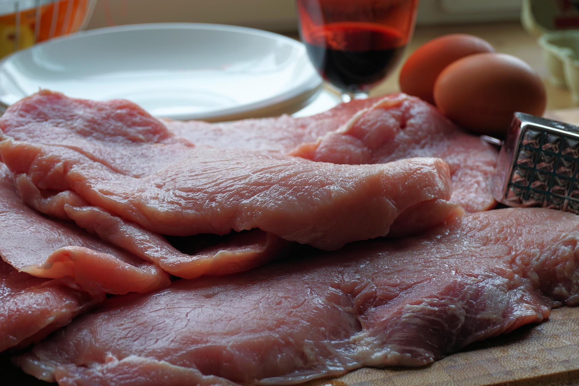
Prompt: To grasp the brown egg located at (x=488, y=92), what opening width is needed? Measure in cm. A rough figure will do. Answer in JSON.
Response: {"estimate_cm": 4}

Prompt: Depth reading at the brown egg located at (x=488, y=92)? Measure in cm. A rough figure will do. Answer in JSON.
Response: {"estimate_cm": 39}

